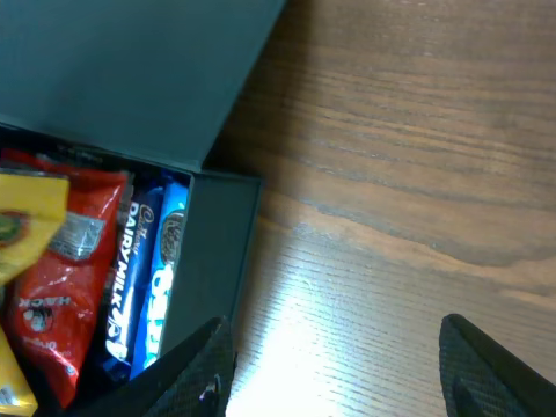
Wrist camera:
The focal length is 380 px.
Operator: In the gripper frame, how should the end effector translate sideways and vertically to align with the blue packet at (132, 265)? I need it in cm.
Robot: left by 13 centimetres, down by 7 centimetres
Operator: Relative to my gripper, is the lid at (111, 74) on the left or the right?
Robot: left
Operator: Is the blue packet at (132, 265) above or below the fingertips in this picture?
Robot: above
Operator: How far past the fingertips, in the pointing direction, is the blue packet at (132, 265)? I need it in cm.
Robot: 13 centimetres
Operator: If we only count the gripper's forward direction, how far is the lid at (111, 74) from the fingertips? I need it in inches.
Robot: 6 inches
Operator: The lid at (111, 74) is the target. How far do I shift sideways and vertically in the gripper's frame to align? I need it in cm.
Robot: left by 13 centimetres, up by 5 centimetres
